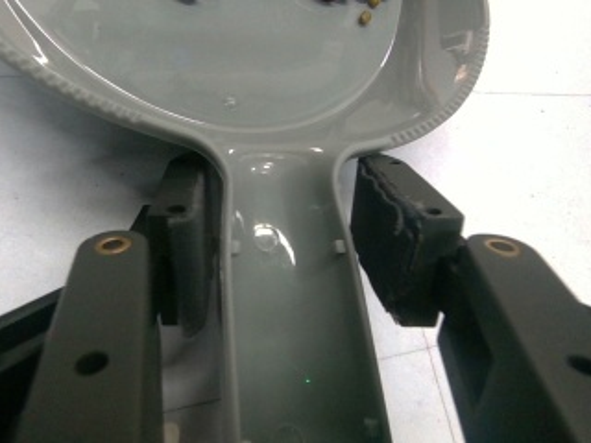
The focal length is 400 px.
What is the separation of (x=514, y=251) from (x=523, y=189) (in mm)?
109

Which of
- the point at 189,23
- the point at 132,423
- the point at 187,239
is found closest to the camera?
the point at 132,423

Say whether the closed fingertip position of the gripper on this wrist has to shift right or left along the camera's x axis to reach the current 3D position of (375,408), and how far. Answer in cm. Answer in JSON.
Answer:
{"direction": "right", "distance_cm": 1.9}

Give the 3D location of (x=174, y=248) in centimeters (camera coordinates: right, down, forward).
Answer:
(-2.1, 0.5, 6.9)

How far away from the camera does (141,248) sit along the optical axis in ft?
0.21

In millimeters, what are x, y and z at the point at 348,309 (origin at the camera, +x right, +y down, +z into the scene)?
(10, 17, 81)

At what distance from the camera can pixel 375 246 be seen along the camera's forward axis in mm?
86

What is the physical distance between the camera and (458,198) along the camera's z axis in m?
0.15

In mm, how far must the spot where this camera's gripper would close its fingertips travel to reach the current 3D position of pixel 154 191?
35

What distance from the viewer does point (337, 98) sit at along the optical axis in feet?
0.42

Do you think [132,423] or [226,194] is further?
[226,194]

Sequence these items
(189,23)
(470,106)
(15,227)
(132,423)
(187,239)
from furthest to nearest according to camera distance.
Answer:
(470,106) > (189,23) > (15,227) > (187,239) > (132,423)

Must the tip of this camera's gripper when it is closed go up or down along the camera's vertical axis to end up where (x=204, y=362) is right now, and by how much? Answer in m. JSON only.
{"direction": "down", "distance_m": 0.041}

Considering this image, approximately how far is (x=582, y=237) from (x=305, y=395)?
0.485 ft

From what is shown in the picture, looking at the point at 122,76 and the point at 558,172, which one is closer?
the point at 122,76

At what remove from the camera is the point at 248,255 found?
8.4cm

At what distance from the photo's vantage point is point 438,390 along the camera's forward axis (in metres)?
0.12

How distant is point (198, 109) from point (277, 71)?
30 millimetres

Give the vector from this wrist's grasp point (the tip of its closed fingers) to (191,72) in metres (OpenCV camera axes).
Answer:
(-0.025, -0.039, 0.007)

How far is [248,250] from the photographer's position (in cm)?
8.4

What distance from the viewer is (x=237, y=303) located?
3.08 inches

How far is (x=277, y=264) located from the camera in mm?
84

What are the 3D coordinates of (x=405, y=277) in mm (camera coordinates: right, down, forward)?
(20, 10, 76)

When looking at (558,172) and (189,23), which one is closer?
(189,23)

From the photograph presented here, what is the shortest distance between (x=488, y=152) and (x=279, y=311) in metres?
0.12

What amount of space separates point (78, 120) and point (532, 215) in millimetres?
163

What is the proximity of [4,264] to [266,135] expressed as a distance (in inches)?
2.85
